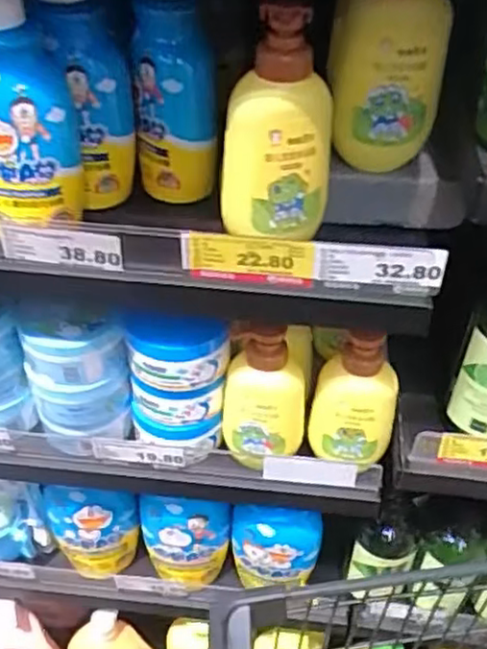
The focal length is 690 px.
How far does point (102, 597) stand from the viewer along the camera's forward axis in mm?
863

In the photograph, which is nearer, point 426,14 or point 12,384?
point 426,14

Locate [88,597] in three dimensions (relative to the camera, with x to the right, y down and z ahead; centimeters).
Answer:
(-19.6, 34.6, 86.2)

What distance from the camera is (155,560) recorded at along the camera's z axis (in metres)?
0.839

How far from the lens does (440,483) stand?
2.094 feet

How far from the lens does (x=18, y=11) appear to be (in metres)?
0.448

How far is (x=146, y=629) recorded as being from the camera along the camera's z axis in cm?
99.2

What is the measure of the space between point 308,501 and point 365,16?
1.461 feet

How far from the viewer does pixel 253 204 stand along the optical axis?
49.3 centimetres

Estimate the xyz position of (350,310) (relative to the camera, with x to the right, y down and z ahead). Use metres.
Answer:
(0.079, -0.010, 0.515)

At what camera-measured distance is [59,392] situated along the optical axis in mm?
621

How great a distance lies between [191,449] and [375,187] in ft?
1.003

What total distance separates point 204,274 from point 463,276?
0.241 metres

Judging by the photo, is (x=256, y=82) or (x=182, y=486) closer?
(x=256, y=82)

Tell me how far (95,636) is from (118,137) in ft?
2.291

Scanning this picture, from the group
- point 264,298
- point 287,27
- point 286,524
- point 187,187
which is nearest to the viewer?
point 287,27

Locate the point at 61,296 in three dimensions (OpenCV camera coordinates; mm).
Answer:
(-141, -22, 540)

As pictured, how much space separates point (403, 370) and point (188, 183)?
0.292 m

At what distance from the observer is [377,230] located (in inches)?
22.34

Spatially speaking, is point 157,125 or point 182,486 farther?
point 182,486

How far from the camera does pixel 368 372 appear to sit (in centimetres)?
60.9

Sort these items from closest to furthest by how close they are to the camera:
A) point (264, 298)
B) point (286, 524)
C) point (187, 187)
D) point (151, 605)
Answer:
point (264, 298) → point (187, 187) → point (286, 524) → point (151, 605)

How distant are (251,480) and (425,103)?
0.379 metres
